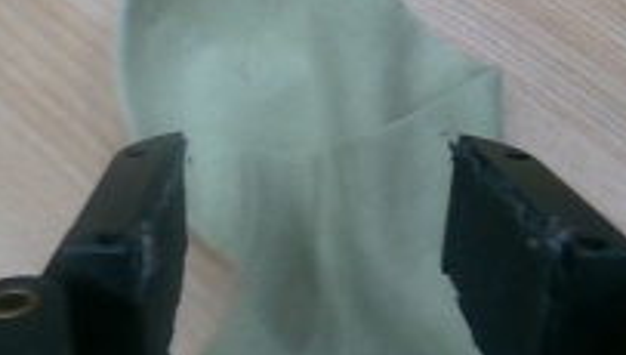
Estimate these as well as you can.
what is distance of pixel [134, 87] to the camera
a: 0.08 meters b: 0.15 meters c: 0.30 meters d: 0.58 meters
b
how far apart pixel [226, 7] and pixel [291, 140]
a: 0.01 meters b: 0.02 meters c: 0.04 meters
c
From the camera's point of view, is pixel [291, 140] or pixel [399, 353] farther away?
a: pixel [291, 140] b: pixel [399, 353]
a
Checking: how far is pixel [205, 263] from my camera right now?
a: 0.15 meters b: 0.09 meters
a
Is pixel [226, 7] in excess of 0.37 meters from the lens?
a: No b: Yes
a
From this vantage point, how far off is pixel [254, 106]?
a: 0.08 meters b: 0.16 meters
b
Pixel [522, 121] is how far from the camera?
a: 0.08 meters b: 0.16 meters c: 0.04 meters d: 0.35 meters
b
